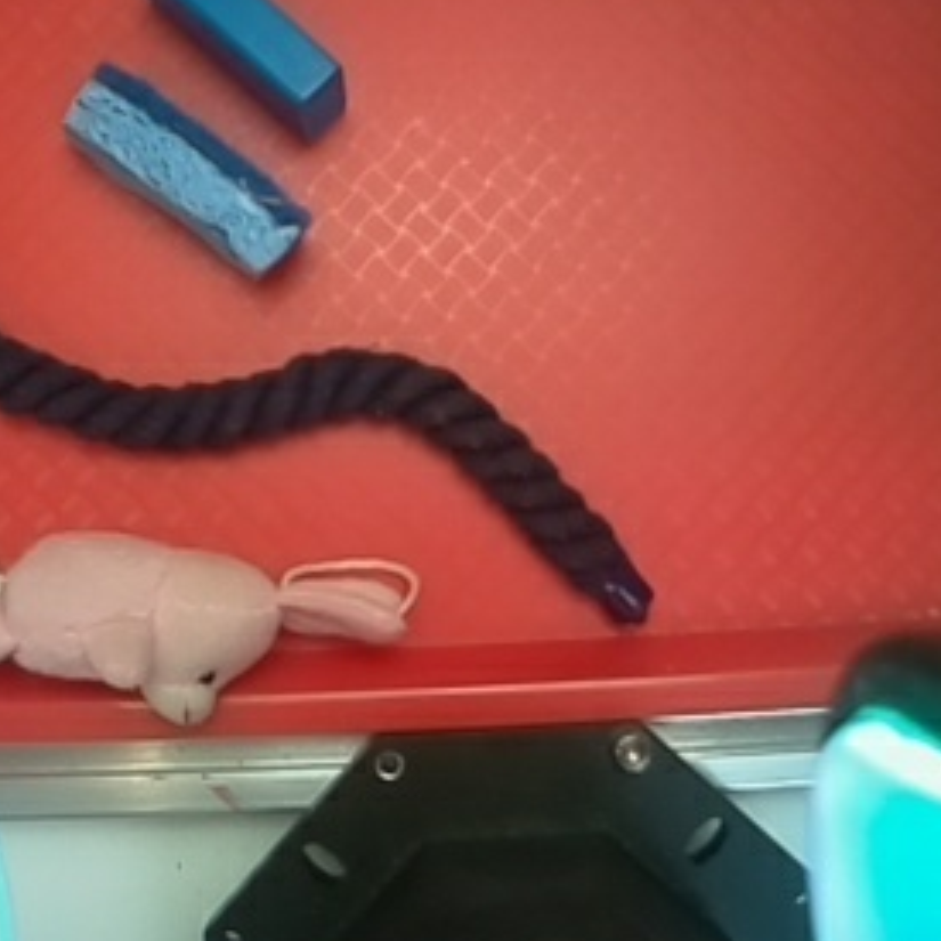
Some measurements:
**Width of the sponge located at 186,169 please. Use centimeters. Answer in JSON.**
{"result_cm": 2.2}

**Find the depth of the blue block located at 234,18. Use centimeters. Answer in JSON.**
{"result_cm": 28.2}

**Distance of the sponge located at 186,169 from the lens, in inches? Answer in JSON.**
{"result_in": 11.1}

